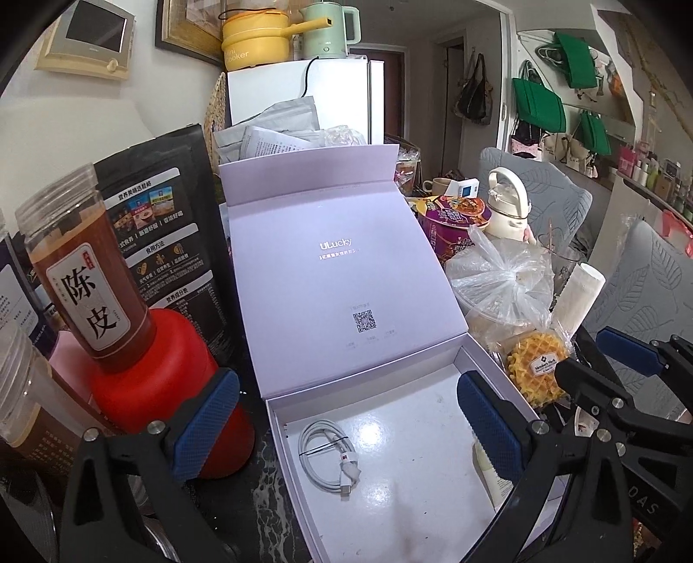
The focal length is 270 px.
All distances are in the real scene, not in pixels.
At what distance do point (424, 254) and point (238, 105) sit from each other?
0.778 metres

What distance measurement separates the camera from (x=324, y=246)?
278 mm

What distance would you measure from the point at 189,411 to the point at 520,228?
493 millimetres

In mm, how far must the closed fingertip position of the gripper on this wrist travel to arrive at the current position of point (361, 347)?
113

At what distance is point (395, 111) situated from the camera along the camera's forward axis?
3.015m

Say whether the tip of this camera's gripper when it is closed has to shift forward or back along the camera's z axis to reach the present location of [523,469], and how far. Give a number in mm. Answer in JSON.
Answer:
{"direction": "back", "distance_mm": 79}

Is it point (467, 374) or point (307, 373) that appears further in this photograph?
point (307, 373)

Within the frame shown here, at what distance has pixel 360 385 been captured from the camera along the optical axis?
24.6 cm

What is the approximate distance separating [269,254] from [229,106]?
731 mm

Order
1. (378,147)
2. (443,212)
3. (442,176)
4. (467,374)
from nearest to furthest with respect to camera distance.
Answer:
(467,374)
(378,147)
(443,212)
(442,176)

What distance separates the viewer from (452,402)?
25.8 cm

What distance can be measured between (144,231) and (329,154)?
0.217m

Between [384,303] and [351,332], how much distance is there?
4.5 cm

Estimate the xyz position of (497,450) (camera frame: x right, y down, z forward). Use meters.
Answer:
(0.051, 0.053, 0.067)

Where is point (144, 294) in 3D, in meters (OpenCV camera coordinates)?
(-0.174, 0.001, 0.183)

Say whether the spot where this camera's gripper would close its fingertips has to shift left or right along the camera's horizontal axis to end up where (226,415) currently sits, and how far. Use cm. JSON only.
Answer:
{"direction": "left", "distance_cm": 4.8}

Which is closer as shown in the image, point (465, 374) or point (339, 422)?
point (465, 374)

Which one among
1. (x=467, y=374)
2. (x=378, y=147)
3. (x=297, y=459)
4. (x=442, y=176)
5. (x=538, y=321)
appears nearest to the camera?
(x=467, y=374)

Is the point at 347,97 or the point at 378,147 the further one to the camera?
the point at 347,97

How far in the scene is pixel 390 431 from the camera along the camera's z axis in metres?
0.238

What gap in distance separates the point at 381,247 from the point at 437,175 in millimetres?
3061

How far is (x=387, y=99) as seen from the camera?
290.7cm

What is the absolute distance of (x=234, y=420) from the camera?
0.194 metres

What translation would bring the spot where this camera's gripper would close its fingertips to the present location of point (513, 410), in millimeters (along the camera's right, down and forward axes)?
(59, 6, -58)

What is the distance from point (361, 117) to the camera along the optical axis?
0.736 meters

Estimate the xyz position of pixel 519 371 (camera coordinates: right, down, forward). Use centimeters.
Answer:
(19.4, 8.7, 23.9)

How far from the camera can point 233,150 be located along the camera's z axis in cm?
39.7
